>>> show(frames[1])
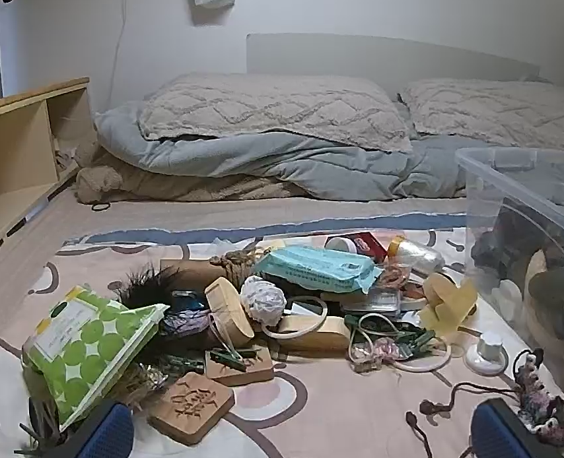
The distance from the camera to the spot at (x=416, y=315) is 49 cm.
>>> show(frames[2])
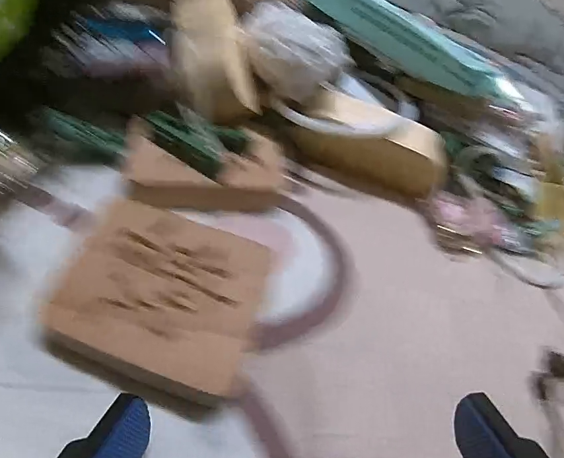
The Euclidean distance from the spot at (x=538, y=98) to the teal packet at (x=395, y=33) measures 37 cm.
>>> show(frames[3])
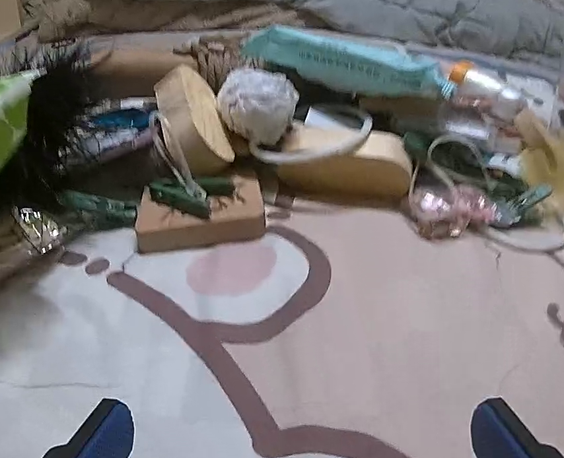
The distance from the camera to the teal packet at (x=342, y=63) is 25 cm.
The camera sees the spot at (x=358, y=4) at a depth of 65 cm.
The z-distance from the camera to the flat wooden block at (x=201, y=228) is 22 cm.
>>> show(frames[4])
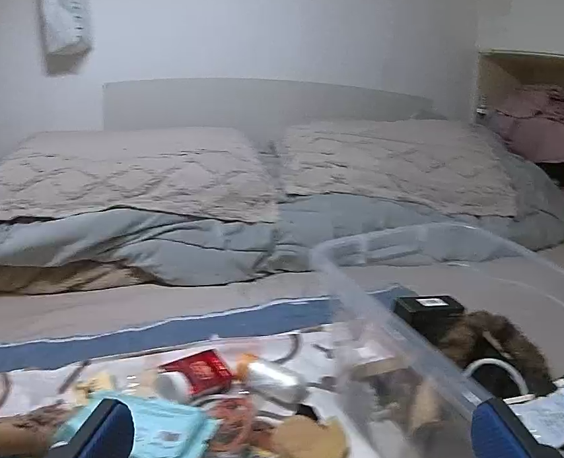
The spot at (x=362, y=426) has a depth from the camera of 43 cm.
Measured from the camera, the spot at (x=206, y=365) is 49 cm away.
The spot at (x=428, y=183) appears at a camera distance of 102 cm.
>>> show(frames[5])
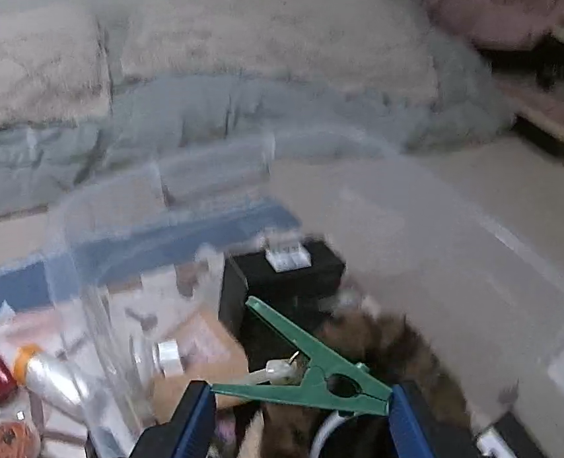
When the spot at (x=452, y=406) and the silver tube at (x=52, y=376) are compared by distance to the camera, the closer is the spot at (x=452, y=406).
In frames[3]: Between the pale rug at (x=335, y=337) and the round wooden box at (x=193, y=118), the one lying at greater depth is the round wooden box.
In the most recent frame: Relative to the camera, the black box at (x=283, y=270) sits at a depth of 34 cm.
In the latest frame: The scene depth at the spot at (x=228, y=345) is 30 cm.
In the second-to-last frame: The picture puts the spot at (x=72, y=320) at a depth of 65 cm.
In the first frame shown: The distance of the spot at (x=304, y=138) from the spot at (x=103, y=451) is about 92 cm.
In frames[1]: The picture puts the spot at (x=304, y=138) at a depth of 96 cm.
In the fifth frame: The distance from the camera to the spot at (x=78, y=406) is 29 cm.
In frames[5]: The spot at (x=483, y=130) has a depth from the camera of 91 cm.
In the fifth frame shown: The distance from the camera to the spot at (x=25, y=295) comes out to 39 cm.
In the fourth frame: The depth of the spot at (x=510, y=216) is 101 cm.
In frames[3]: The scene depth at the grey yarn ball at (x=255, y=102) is 24 cm.
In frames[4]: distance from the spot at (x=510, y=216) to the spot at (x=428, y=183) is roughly 27 cm
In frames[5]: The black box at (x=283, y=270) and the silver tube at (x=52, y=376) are 22 cm apart.
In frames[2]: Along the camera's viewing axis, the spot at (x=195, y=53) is 19 cm out.
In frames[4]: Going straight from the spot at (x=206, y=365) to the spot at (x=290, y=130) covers 80 cm.
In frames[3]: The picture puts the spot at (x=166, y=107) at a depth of 25 cm.
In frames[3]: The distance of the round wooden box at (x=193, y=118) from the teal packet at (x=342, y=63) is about 10 cm.
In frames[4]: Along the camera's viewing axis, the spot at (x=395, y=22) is 131 cm out.
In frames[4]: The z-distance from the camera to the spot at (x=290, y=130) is 115 cm.
